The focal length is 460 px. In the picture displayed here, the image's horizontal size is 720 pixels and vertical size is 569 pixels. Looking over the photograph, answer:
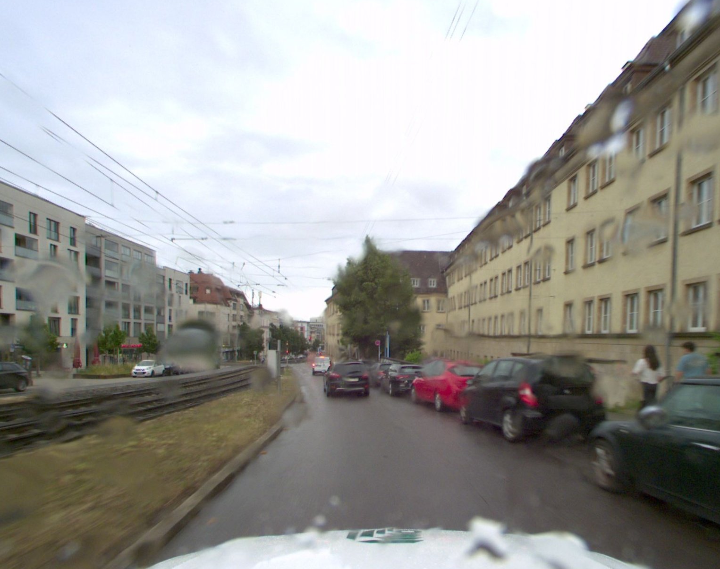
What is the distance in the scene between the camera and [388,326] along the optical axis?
47.0 m

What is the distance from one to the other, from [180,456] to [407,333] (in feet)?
136

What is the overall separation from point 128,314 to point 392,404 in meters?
69.4

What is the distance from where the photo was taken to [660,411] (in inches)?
168

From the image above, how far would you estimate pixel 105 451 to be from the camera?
631 cm

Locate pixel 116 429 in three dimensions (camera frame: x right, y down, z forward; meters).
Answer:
(-4.60, 2.74, 8.58)

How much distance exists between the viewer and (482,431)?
30.1ft

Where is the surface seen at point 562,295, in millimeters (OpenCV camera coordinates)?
(12852, 750, 28671)

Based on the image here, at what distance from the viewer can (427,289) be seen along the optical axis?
73081mm

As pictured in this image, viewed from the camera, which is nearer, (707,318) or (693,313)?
(707,318)

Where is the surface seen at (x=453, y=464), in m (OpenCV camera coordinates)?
(1.36, 2.55, 6.23)

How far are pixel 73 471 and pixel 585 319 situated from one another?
2596 cm

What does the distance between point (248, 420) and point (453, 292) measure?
59969 millimetres

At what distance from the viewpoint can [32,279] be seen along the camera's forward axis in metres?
54.4

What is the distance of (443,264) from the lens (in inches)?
3049

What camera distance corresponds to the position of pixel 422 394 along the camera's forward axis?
14801 millimetres

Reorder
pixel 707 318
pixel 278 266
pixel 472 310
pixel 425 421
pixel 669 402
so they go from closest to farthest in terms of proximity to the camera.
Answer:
pixel 669 402 → pixel 425 421 → pixel 707 318 → pixel 278 266 → pixel 472 310

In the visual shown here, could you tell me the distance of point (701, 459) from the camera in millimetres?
3547

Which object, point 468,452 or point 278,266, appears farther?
point 278,266

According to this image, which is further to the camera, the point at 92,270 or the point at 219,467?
the point at 92,270

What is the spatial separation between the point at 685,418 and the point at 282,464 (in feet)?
17.0

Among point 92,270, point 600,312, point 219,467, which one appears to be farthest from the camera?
point 92,270

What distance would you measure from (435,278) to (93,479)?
70.8 meters
